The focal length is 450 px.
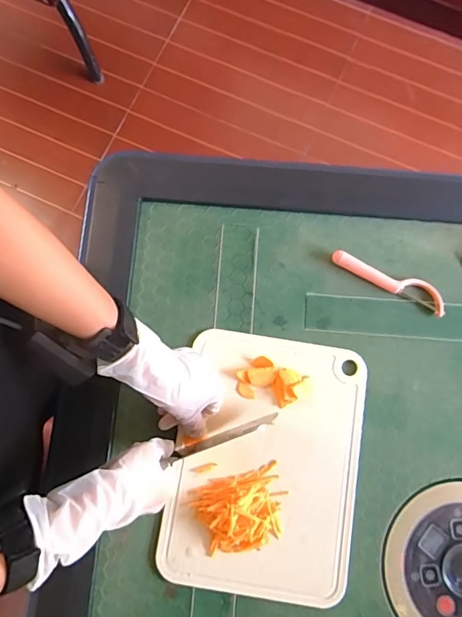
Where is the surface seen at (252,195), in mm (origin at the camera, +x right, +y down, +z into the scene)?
(29, -152, 600)

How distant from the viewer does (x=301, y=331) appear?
0.568m

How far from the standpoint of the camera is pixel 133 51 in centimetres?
152.6

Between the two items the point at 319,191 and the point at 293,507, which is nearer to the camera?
the point at 293,507

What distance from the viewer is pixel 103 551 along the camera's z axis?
0.505m

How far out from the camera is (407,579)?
508 mm

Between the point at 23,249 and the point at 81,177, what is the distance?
3.998 feet

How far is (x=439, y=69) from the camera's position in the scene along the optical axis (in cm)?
144.5

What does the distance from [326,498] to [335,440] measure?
67 millimetres

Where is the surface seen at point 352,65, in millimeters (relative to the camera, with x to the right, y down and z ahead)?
(403, -808, 1484)

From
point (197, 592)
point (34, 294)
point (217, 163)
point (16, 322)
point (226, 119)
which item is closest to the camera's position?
point (34, 294)

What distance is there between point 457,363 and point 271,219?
298mm

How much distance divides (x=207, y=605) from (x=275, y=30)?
168.3cm

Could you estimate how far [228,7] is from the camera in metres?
1.554

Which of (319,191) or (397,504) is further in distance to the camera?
(319,191)

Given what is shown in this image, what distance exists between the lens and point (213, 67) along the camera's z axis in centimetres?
151.4

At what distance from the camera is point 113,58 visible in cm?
151.9

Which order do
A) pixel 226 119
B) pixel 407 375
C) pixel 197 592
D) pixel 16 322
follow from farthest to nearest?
1. pixel 226 119
2. pixel 407 375
3. pixel 197 592
4. pixel 16 322

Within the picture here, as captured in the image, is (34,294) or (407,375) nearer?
(34,294)

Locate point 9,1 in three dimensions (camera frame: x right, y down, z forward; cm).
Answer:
(-75.9, -105.2, 153.1)

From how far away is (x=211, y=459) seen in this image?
20.93 inches

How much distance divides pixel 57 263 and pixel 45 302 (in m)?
0.033

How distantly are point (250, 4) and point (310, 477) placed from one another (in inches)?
63.87
